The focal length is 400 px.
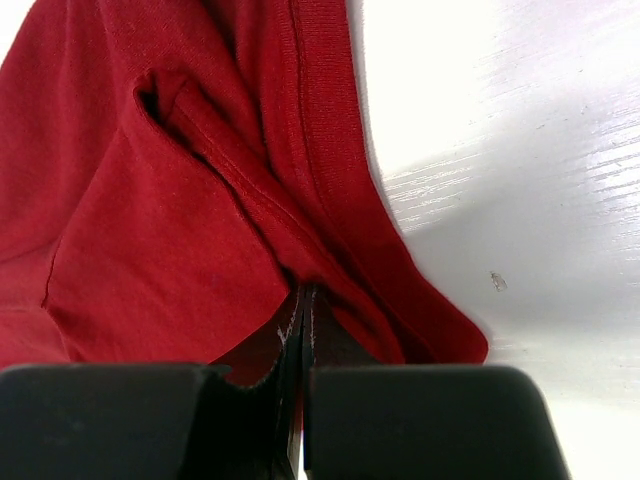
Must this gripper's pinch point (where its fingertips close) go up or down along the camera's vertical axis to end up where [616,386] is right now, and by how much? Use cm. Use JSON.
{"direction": "down", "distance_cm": 2.5}

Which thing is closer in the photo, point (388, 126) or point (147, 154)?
point (388, 126)

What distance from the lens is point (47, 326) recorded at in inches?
10.86

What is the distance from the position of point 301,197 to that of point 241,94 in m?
0.04

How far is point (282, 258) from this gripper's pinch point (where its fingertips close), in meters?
0.02

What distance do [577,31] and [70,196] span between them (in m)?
0.23

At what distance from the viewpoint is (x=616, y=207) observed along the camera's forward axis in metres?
0.10

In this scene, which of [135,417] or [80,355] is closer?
[135,417]

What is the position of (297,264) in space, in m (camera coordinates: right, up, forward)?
(-0.009, -0.008, 0.147)

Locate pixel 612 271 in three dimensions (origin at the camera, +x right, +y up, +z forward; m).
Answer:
(0.079, -0.008, 0.106)

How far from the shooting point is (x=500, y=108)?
0.10 m

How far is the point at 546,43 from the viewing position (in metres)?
0.09

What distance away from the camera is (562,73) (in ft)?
0.30

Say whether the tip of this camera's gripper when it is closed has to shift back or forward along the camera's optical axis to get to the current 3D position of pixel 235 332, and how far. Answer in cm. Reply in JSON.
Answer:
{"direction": "forward", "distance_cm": 3.2}

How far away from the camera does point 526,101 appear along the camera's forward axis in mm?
98

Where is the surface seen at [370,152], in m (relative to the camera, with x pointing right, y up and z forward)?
(0.015, 0.028, 0.124)

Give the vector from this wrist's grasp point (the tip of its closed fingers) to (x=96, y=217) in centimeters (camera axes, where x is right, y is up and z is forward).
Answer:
(-10.0, 3.1, 3.4)

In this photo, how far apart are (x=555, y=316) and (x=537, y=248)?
0.077 ft

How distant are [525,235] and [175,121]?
11.5 centimetres

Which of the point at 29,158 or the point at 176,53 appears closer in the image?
the point at 176,53

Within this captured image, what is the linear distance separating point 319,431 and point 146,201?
0.15 m

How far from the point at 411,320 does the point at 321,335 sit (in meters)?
0.06

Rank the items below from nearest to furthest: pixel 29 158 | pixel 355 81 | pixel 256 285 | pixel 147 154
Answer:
pixel 355 81 → pixel 147 154 → pixel 256 285 → pixel 29 158

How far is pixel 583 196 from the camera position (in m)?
0.10

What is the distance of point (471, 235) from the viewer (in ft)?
0.40

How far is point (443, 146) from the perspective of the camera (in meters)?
0.11

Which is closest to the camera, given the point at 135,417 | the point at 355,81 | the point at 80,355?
the point at 135,417
